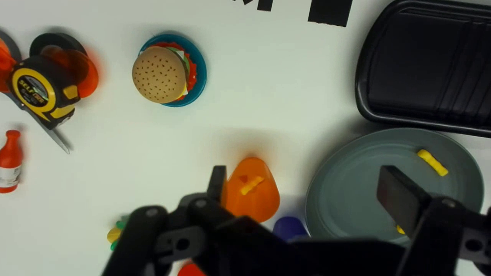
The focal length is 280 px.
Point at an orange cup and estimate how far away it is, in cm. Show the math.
Position in the image: (256, 203)
Endpoints: (230, 175), (278, 207)
Size in pixels = √((278 - 230)² + (207 - 175)²) = 58 px
True size ≈ 7.8 cm
Depth = focal length × true size / size in pixels = 280 × 7.8 / 58 = 37.7 cm
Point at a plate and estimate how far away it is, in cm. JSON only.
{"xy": [350, 199], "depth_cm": 44.7}
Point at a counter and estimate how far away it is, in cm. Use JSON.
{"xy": [269, 95], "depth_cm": 39.8}
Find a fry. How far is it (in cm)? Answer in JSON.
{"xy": [252, 186], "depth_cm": 37.7}
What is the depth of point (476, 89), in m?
0.369
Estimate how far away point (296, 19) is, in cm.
35.9
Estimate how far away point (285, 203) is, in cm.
46.5
